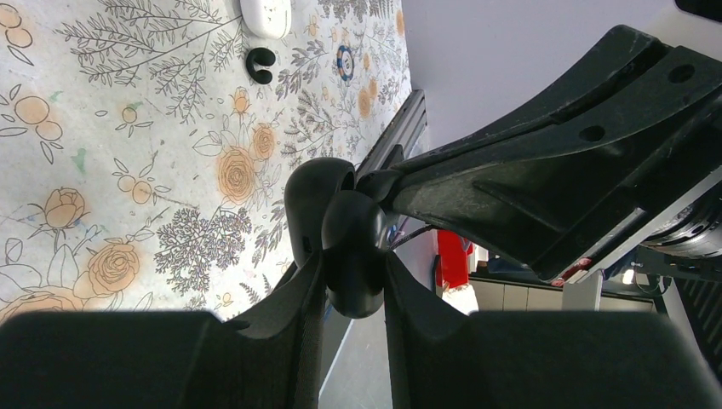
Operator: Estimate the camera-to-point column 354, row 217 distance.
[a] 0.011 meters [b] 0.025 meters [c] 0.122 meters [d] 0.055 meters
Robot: c
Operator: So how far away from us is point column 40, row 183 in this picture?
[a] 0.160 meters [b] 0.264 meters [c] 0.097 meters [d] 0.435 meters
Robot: a
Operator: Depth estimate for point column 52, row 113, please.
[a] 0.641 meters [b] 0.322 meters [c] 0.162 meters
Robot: c
